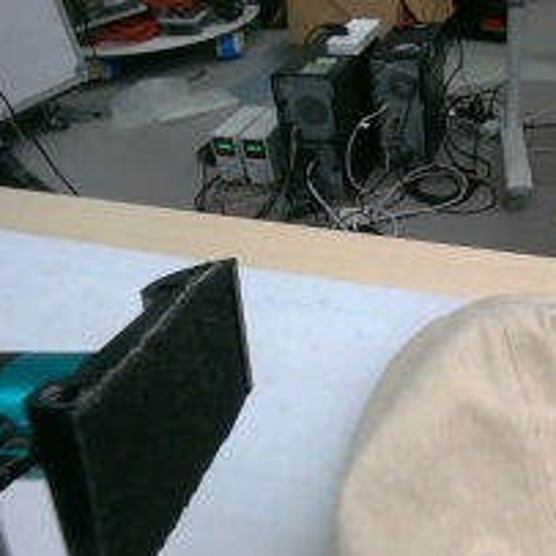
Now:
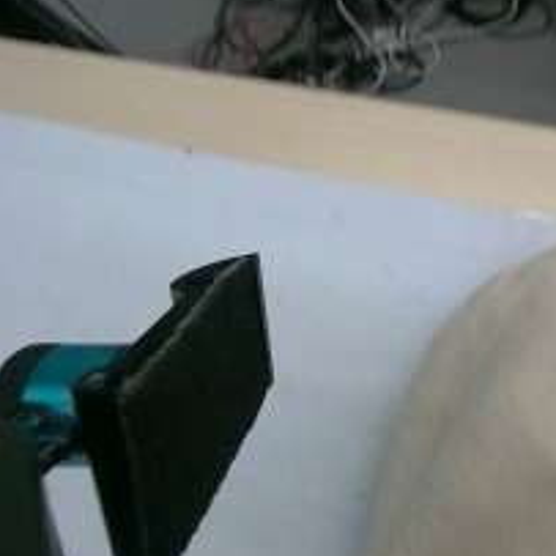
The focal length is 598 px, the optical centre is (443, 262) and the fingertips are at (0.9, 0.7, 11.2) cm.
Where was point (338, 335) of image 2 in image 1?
[320, 375]
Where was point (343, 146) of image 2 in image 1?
[323, 260]
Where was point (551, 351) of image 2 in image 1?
[464, 339]
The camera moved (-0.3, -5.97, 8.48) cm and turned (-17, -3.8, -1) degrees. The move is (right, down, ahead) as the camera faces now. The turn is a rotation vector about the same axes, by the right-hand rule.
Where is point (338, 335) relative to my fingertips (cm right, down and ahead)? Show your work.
Match in image 1: (320, 375)
Lens distortion: small
Without the rotation = (320, 375) rotated by (17, 3.8, 1) degrees = (362, 194)
Parallax in y = 194 - 335 = -141 px
Pixels from centre = 194 - 262 = -68 px
Depth = (focal length * move down - pixels from centre * move ahead) / parallax = (598 * (-5.97) - (-68) * 8.48) / (-141) = (-3570.06 - (-576.64)) / (-141) = -2993.42 / (-141) = 21.2 cm
Right of the camera = (x - centre x) * depth / focal length = (338 - 443) * 21.2 / 598 = -3.7 cm
Down from the camera = (y - centre y) * depth / focal length = (335 - 262) * 21.2 / 598 = 2.6 cm
From the fingertips = (right, down, depth) - fingertips = (-3.7, 2.6, 21.2) - (0.9, 0.7, 11.2) = (-4.6, 1.9, 10.0) cm
Would closing now pinch that exact spot? no
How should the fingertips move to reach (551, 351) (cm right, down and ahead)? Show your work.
Match in image 1: (464, 339)
Lens distortion: small
Without the rotation = (464, 339) rotated by (17, 3.8, 1) degrees = (505, 161)
Parallax in y = 161 - 351 = -190 px
Pixels from centre = 161 - 262 = -101 px
Depth = (focal length * move down - pixels from centre * move ahead) / parallax = (598 * (-5.97) - (-101) * 8.48) / (-190) = (-3570.06 - (-856.48)) / (-190) = -2713.58 / (-190) = 14.3 cm
Right of the camera = (x - centre x) * depth / focal length = (551 - 443) * 14.3 / 598 = 2.6 cm
Down from the camera = (y - centre y) * depth / focal length = (351 - 262) * 14.3 / 598 = 2.1 cm
From the fingertips = (right, down, depth) - fingertips = (2.6, 2.1, 14.3) - (0.9, 0.7, 11.2) = (1.7, 1.4, 3.1) cm
Would closing now pinch that exact spot? no
